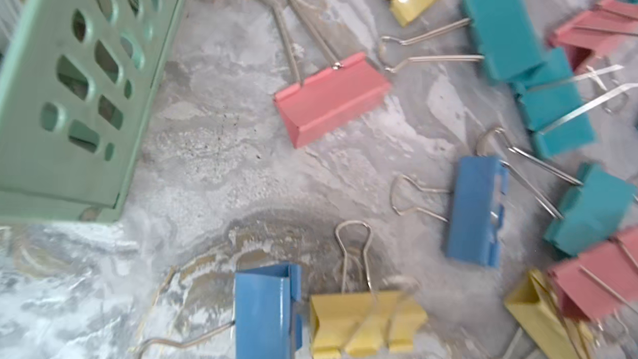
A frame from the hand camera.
length of the yellow clip @ (340, 311)	0.05 meters
depth reading for the yellow clip @ (340, 311)	0.16 meters
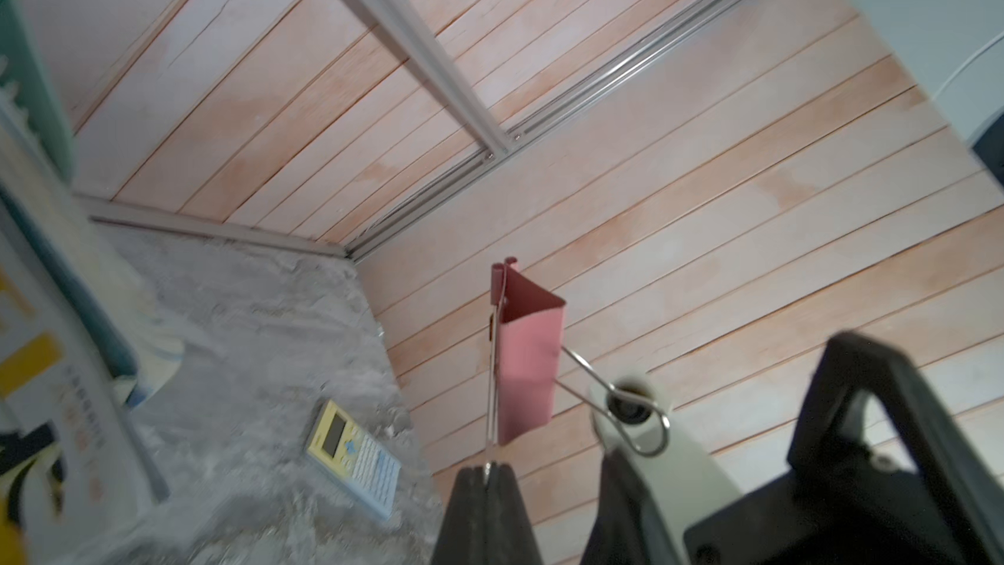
depth reading for the calculator	0.54 meters
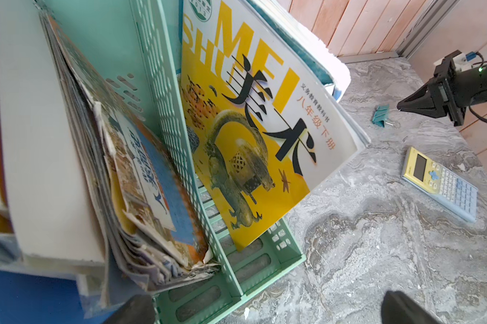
depth reading for the calculator	0.49 meters
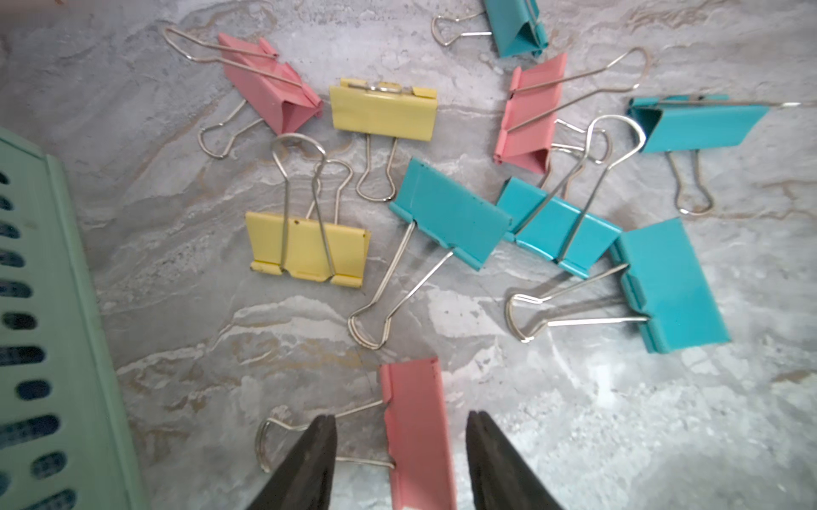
depth reading for the yellow clip @ (381, 109)	0.13 meters
